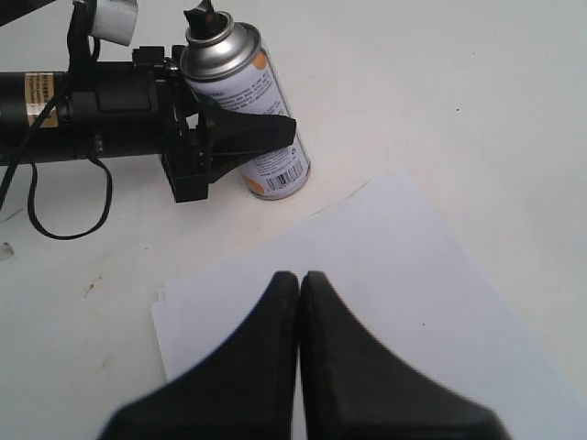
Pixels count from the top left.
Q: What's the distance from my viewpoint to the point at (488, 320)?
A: The point at (488, 320) sits about 285 mm away.
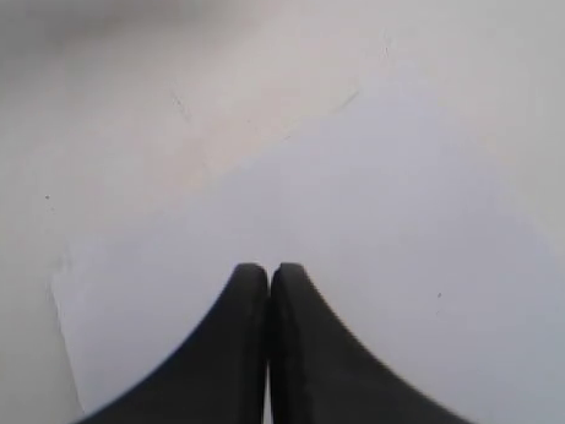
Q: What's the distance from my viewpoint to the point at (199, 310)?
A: The point at (199, 310) sits about 304 mm away.
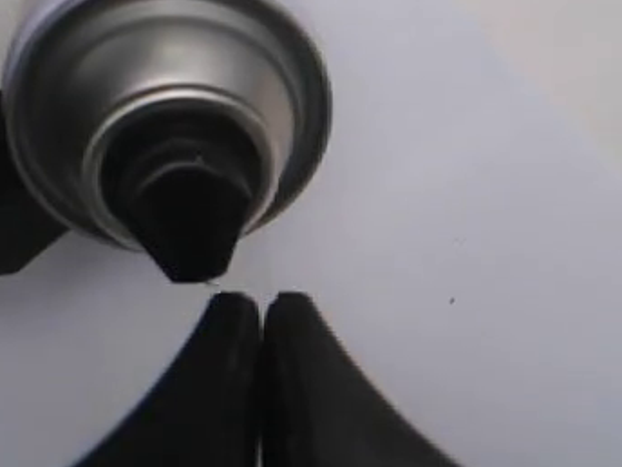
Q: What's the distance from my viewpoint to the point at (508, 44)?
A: The point at (508, 44) sits about 255 mm away.
